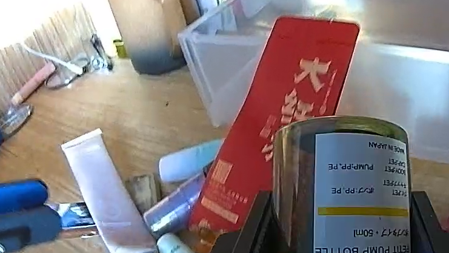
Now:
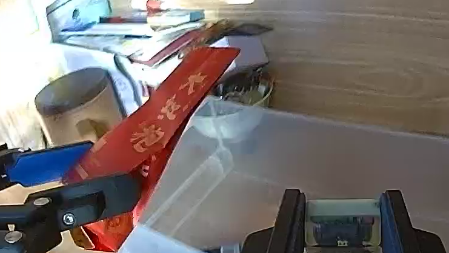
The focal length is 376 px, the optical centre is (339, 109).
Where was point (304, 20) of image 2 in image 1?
out of view
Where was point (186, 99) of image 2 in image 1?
moved
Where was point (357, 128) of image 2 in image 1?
out of view
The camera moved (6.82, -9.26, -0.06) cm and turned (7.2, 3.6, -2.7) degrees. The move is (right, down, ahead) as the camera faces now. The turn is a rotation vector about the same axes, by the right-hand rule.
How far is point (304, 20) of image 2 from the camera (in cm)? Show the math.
Same point in image 1: out of view, so can't triangulate
Estimated depth: about 40.3 cm
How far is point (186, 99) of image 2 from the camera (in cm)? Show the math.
Same point in image 1: it moved, so can't triangulate
Estimated depth: about 18.8 cm
